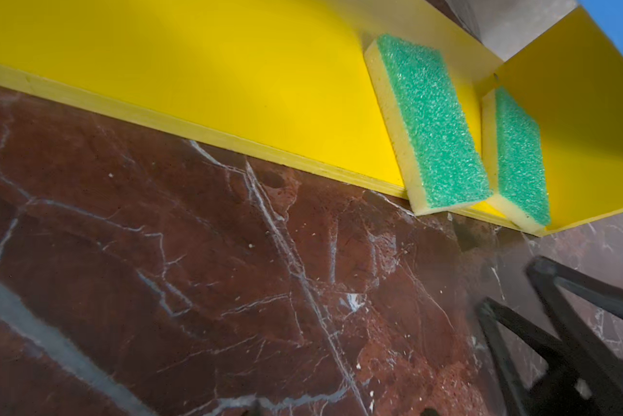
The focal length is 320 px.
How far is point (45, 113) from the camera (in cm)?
12.7
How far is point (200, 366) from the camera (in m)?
0.134
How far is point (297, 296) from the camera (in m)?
0.167
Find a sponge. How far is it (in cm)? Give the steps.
Position in the image: (443, 172)
Opposite edges: (400, 39), (454, 208)
Size in pixels = √((454 − 400)² + (208 − 39)²) = 177 px
Actual size ≈ 12.1 cm
Distance from the camera = focal length × actual size ÷ size in pixels = 320 × 12.1 ÷ 177 = 21.9 cm
